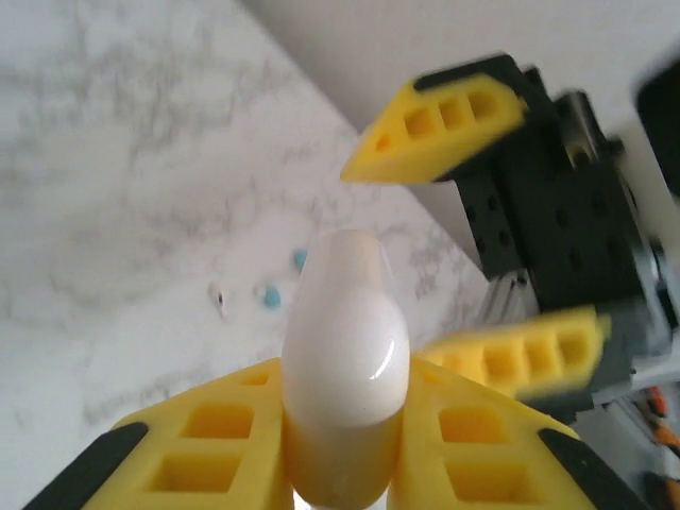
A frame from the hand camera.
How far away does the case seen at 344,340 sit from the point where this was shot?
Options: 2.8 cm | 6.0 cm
6.0 cm
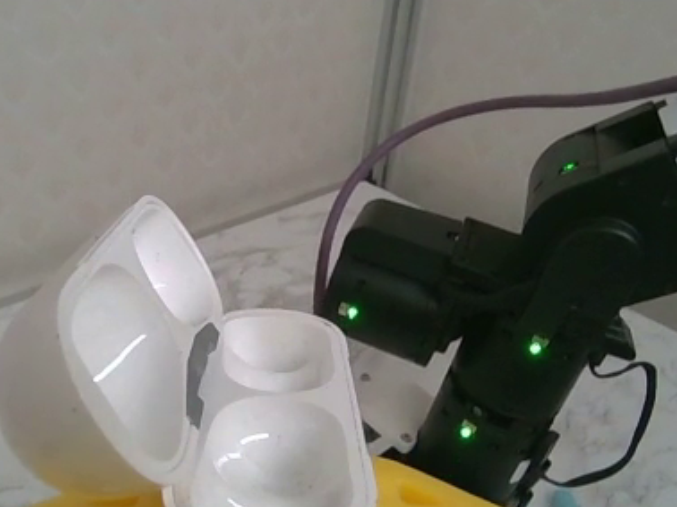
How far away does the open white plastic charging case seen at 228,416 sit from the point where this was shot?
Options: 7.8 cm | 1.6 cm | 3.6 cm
7.8 cm
